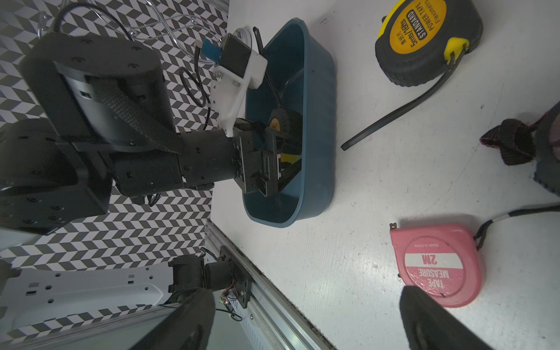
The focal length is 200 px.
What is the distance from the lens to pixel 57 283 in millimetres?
280

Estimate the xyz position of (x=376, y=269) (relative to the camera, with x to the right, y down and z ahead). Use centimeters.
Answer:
(9.0, 8.6, 20.5)

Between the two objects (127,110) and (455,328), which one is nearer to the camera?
(455,328)

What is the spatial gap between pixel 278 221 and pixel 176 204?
55.5cm

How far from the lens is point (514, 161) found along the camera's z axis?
0.423 ft

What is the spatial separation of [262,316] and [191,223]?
0.464 m

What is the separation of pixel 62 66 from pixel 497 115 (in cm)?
28.4

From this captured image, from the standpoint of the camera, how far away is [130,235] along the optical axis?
605 mm

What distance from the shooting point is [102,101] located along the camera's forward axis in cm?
12.5

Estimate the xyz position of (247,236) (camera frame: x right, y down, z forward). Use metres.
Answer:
(-0.092, 0.116, 0.433)

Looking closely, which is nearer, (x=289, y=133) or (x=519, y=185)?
(x=519, y=185)

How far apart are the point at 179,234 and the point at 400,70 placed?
760 millimetres

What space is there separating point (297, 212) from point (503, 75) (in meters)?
0.194

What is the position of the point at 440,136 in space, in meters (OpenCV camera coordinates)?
(0.128, -0.035, 0.166)

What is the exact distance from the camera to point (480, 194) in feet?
0.479

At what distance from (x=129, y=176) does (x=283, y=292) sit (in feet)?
0.880

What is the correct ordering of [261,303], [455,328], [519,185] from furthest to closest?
1. [261,303]
2. [519,185]
3. [455,328]

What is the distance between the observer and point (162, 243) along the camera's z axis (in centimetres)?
66.3

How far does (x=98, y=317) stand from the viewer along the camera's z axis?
0.594m

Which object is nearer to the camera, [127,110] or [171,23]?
[127,110]

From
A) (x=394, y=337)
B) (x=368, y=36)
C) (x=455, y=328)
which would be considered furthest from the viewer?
(x=368, y=36)

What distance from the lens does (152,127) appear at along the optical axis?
0.479 ft

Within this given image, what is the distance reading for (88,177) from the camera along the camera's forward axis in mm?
147
